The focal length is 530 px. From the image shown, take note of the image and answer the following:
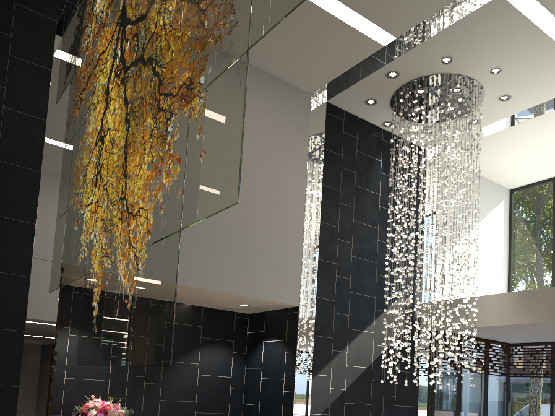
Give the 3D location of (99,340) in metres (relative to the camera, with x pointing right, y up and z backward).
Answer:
(-0.98, -0.71, -2.86)

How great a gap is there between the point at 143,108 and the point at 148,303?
1.08 metres

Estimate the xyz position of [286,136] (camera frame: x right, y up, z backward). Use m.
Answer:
(0.13, 0.96, -7.98)

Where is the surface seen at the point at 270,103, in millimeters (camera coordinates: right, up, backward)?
(-95, 1382, -7935)

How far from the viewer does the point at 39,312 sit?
5.38 meters

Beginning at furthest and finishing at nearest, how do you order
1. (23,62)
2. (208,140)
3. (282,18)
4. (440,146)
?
(440,146) → (23,62) → (208,140) → (282,18)

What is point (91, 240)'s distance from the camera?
3.31 meters

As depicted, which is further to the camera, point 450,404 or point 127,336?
point 450,404

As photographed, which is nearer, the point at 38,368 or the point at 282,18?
the point at 282,18

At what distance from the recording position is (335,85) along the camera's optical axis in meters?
8.21

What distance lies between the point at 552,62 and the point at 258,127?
382 cm

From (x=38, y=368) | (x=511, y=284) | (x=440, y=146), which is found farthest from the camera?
(x=511, y=284)

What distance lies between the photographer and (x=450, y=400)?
8.88m

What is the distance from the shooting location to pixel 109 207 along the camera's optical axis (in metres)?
3.13

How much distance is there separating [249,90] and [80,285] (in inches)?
135

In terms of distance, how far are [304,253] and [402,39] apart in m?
2.89

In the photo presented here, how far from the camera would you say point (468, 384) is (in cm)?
928

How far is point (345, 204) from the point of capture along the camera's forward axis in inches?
330

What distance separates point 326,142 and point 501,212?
4622 millimetres

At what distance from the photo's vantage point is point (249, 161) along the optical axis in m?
7.47

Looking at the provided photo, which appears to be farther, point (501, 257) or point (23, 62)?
point (501, 257)

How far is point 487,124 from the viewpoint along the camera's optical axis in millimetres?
8959

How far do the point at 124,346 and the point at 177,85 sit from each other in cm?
124
